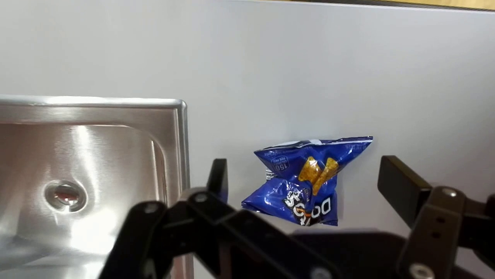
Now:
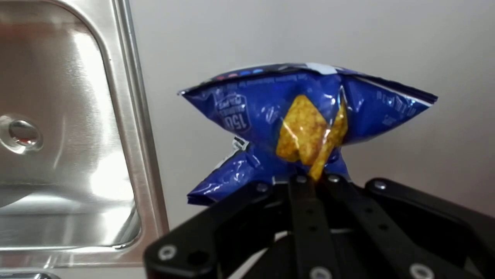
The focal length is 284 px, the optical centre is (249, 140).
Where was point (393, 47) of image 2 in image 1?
[362, 164]
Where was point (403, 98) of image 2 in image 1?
moved
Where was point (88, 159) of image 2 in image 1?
hidden
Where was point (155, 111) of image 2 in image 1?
hidden
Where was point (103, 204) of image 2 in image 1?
hidden
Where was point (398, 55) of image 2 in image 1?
[365, 168]
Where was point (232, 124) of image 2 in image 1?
moved
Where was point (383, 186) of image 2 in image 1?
on the gripper
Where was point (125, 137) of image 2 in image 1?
hidden
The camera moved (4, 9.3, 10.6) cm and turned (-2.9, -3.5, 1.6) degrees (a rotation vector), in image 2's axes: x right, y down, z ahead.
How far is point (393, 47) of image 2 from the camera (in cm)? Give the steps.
In image 1: (362, 164)
Lens distortion: small
Corrected for the turn = (362, 164) rotated by (2.9, 3.5, -1.6) degrees = (383, 147)
Disparity in y = 147 - 47 = 100 px
Pixels from centre = 147 - 140 = 7 px
Depth = (focal length * move down - pixels from centre * move ahead) / disparity = (284 * 9.3 - 7 * 10.6) / 100 = (2641.2 - 74.2) / 100 = 2567 / 100 = 25.7 cm
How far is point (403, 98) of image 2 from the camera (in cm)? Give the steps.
In image 1: it moved, so can't triangulate
Depth: about 13.2 cm
